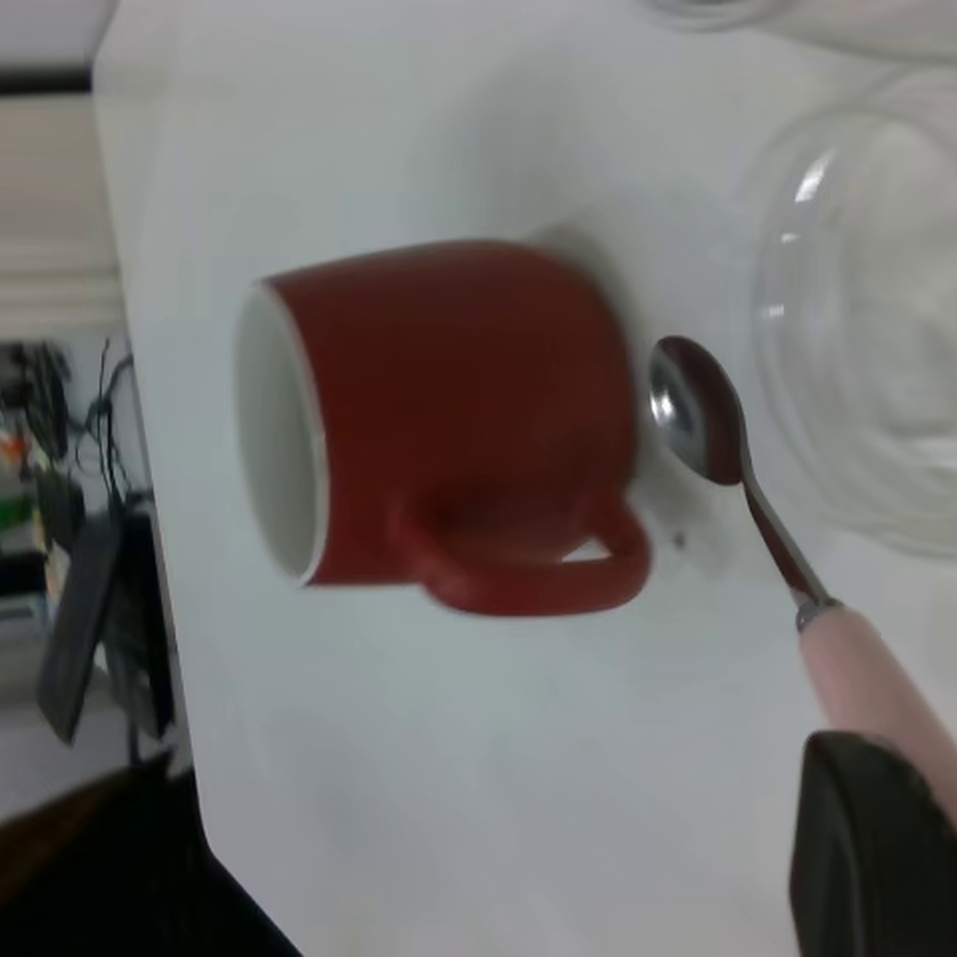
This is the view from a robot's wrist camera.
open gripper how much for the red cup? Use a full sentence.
Side to side, the width of the red cup is about 10.9 centimetres.
